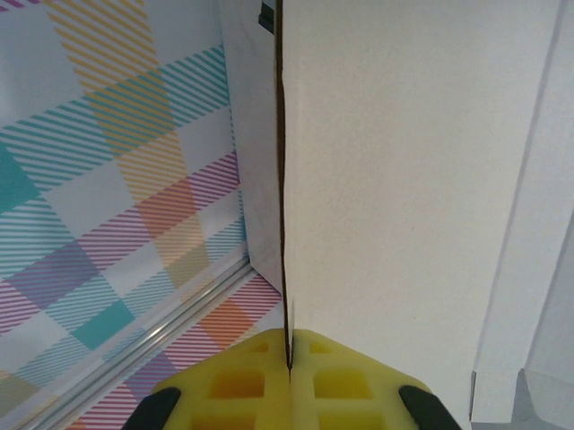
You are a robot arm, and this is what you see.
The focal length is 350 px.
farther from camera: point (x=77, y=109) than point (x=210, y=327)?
No
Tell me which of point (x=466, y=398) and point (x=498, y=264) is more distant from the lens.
Point (x=466, y=398)
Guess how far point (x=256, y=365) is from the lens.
About 0.072 meters
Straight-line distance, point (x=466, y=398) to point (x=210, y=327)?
About 0.662 meters
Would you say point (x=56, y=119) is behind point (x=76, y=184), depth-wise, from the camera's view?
No
